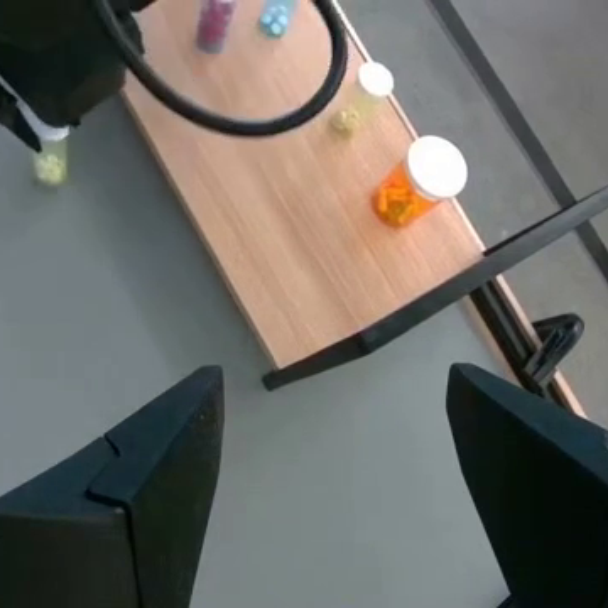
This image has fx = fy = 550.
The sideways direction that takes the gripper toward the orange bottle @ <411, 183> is right.
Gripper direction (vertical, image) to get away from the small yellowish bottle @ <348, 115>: down.
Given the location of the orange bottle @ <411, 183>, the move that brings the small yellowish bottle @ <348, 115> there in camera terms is 1.5 inches to the right, 2.4 inches down and 1.7 inches back.
